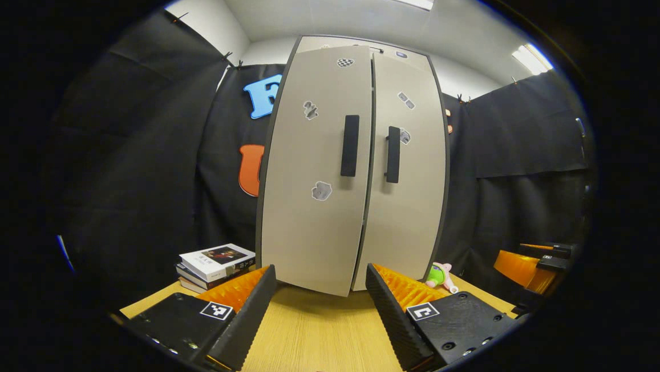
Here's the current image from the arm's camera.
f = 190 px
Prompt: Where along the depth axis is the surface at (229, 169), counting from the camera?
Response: Roughly 852 mm

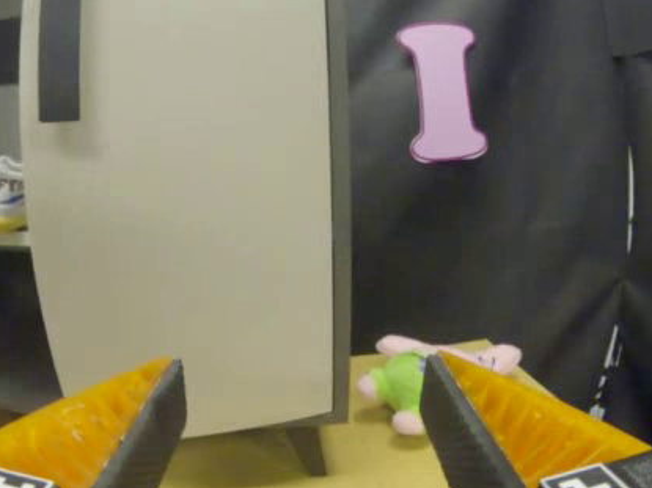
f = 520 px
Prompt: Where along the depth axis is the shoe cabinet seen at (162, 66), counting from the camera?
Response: Roughly 346 mm

